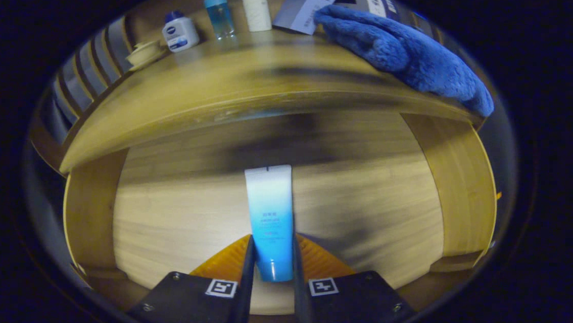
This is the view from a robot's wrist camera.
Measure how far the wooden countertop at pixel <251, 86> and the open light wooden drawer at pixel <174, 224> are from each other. 17.9 centimeters
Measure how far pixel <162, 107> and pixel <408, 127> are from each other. 30.6 centimeters
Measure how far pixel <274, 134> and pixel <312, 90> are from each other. 13.1 centimeters
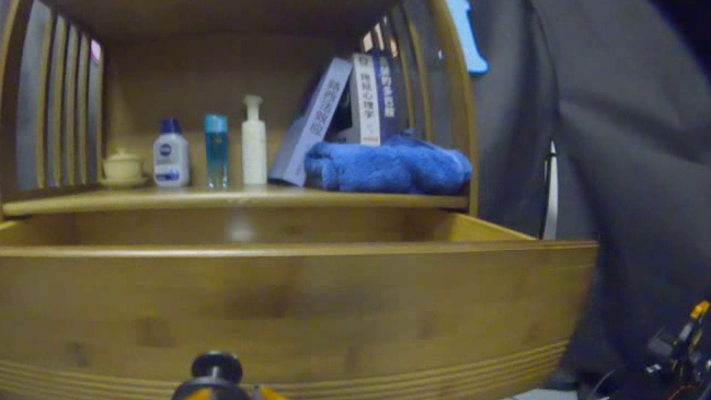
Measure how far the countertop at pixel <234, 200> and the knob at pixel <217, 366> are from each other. 22.2 centimeters
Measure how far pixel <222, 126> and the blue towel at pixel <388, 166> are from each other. 34.6 centimeters
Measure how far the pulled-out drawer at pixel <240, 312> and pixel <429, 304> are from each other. 9.4 centimeters
